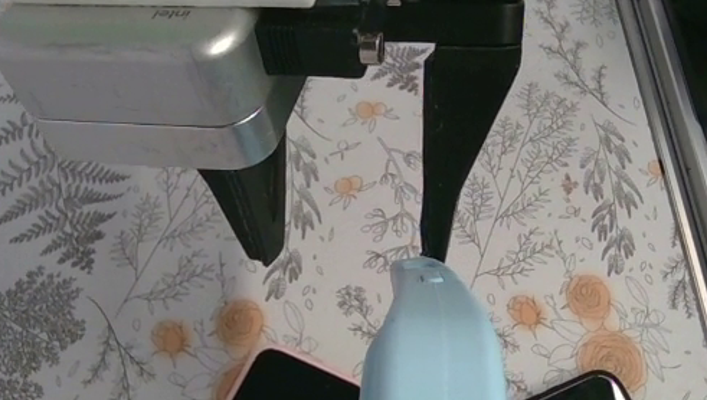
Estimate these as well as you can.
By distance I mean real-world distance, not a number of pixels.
Could you work out the distance between point <290, 351> and point <509, 7>? Roughly is fine. Don't use digits.
two hundred sixty millimetres
Find the distance between point <442, 45> and the camera. Roughly is fine. Don't use digits.
one hundred forty-four millimetres
Depth to point <462, 157>, please. Roughly is fine. Don't use digits.
one hundred sixty-one millimetres
Let me know the depth of point <238, 207>. Roughly is fine. Don't use digits.
one hundred ninety-one millimetres
